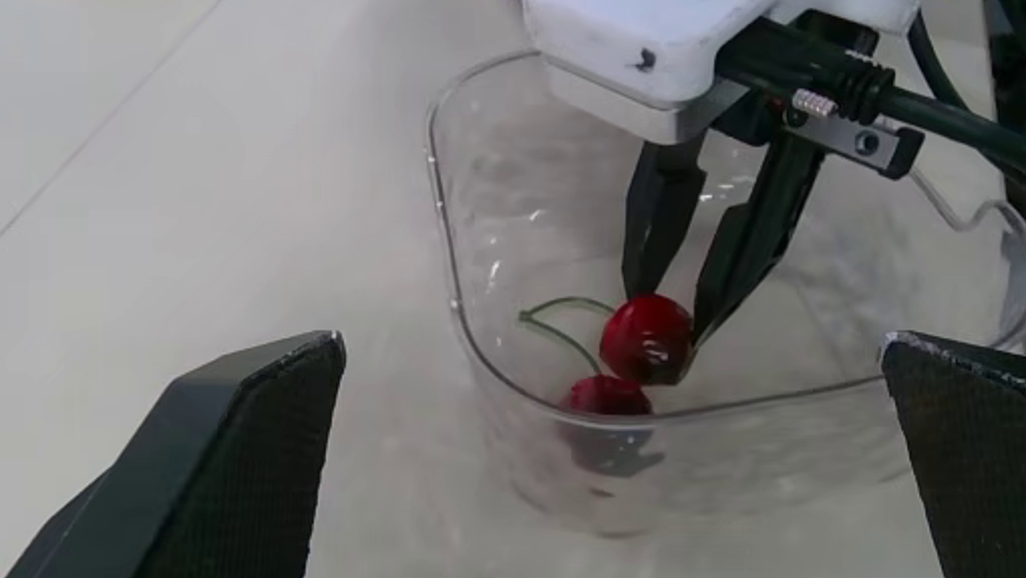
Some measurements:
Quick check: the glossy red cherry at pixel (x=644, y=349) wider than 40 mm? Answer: No
